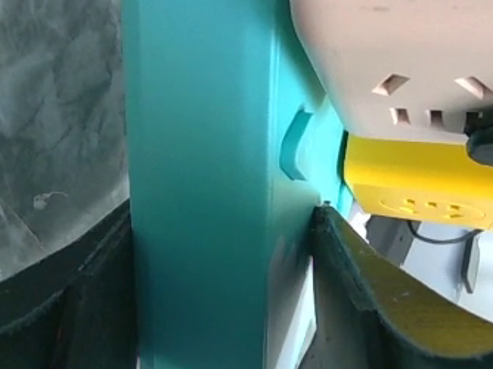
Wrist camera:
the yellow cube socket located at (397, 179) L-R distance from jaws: Right: 46mm
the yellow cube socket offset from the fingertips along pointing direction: 16mm
